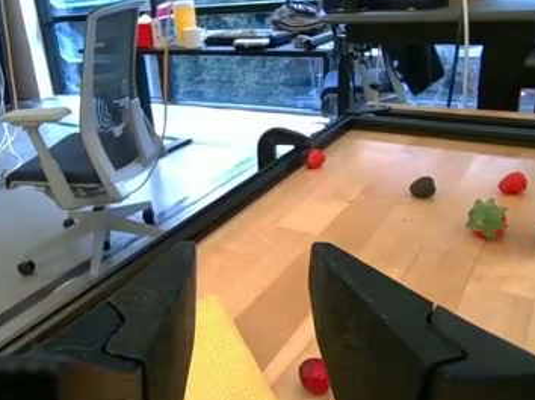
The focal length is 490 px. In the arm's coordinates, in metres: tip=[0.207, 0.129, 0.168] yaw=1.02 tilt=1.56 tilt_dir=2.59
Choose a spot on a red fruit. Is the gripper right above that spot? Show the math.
Red fruit: at (312, 378)
Spot straight below the gripper: below the image
Error right in the image: about 0.041 m
Error up in the image: about 0.151 m
Image right, in the arm's axes = (cos(yaw), sin(yaw)) = (cos(1.02), sin(1.02)) = (0.523, 0.852)
Image up, in the arm's axes = (-sin(yaw), cos(yaw)) = (-0.852, 0.523)
Move = error right * image right + error up * image up = 0.041 * (0.523, 0.852) + 0.151 * (-0.852, 0.523) = (-0.107, 0.114) m
Goal = tip + move = (0.207, 0.129) + (-0.107, 0.114) = (0.100, 0.243) m
Length of the move = sqrt((-0.107)^2 + 0.114^2) = 0.156 m
Lined up (within 0.02 m)? 0.156 >= 0.02, so no
